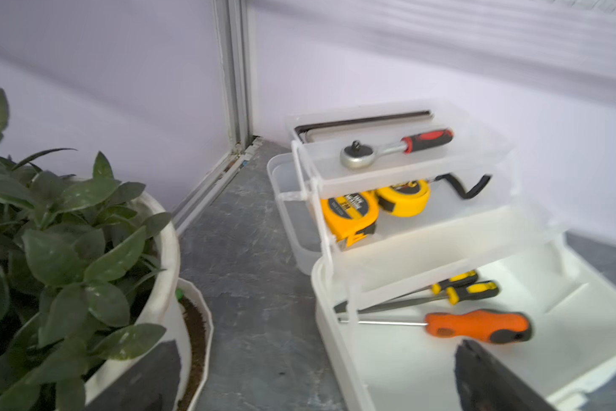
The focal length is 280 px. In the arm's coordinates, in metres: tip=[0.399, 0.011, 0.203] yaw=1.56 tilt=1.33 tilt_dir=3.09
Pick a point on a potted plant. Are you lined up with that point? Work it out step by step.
Potted plant: pixel (32, 254)
Going straight down, the gripper lands: below the image
Error right in the image ≈ -0.103 m
Error up in the image ≈ 0.027 m
Image right, in the arm's axes = (cos(yaw), sin(yaw)) = (cos(1.56), sin(1.56)) = (0.011, 1.000)
Image up, in the arm's axes = (-sin(yaw), cos(yaw)) = (-1.000, 0.011)
Move = error right × image right + error up × image up = -0.103 × (0.011, 1.000) + 0.027 × (-1.000, 0.011) = (-0.028, -0.103) m
Target = tip + move = (0.399, 0.011) + (-0.028, -0.103) = (0.371, -0.092) m
Length of the move = √((-0.028)² + (-0.103)²) = 0.107 m
Lined up (within 0.02 m)? 0.107 ≥ 0.02, so no
